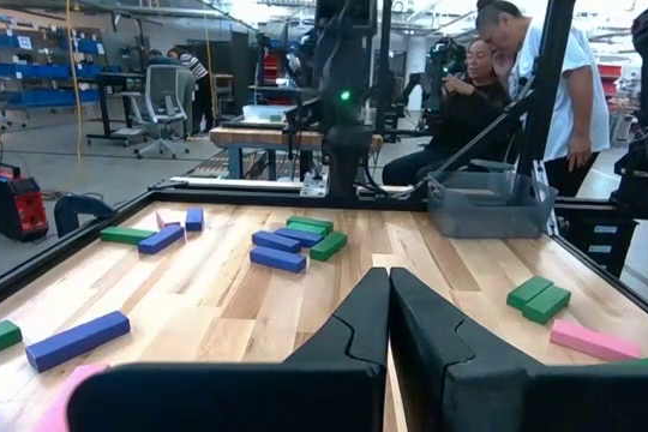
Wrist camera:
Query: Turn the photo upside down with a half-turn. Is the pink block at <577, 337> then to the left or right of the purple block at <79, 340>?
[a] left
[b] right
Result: a
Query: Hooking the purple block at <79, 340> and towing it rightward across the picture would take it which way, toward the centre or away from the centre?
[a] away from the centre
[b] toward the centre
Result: b
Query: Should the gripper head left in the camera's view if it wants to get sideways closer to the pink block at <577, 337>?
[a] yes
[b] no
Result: b
